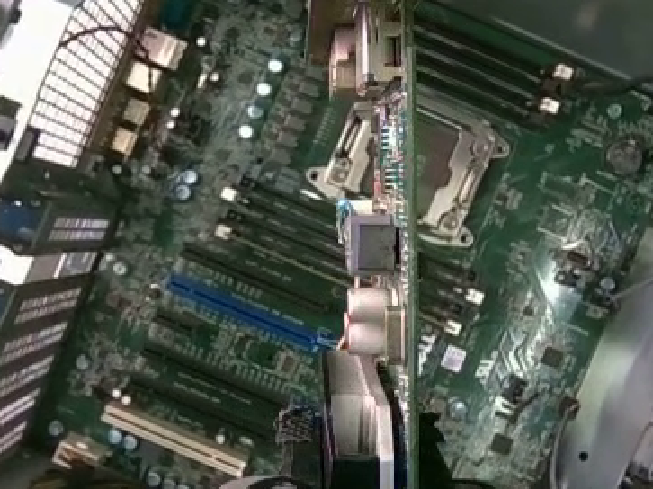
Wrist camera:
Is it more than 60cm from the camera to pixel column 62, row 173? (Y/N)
N.
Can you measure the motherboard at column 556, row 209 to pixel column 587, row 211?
1.8cm.
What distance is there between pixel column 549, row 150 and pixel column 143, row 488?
30.5cm.
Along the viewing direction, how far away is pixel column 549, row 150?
41.1cm.
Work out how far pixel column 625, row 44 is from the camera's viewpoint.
36.3cm.
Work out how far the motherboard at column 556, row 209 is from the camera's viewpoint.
41.1cm.
